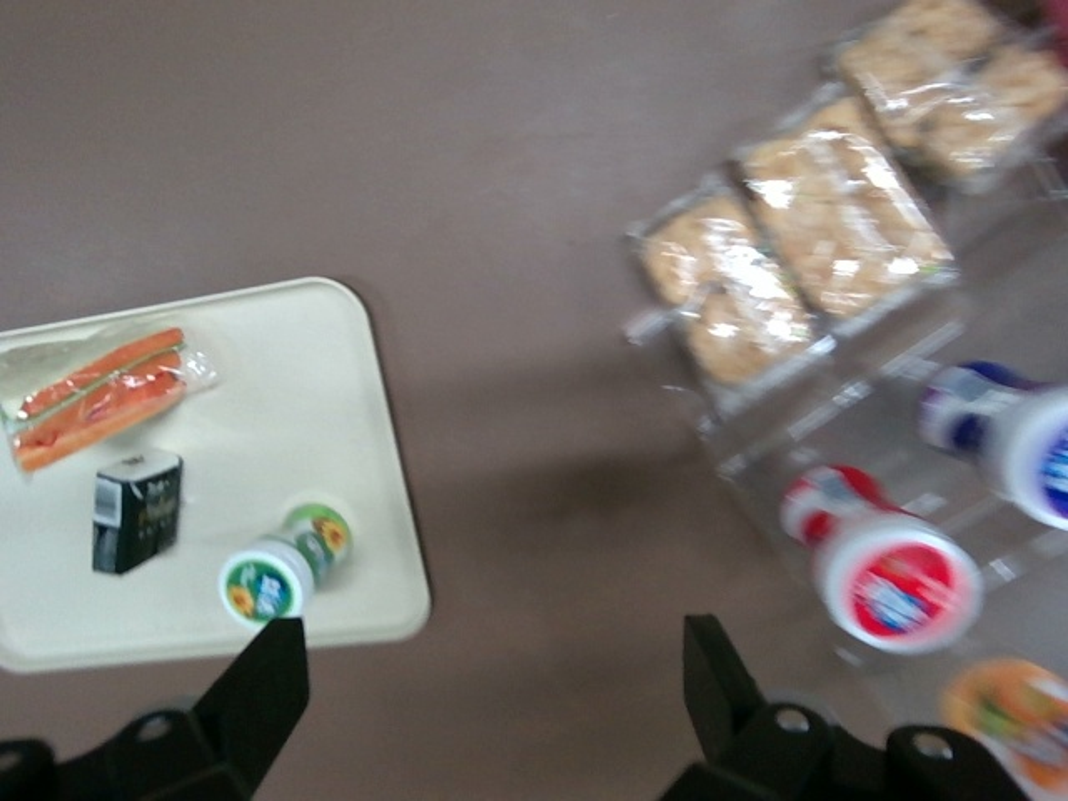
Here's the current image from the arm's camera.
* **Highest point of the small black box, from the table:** 5.7 centimetres.
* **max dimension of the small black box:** 7.5 centimetres.
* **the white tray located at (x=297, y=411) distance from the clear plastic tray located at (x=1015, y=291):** 46.7 centimetres.
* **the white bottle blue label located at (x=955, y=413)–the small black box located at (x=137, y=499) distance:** 48.5 centimetres.
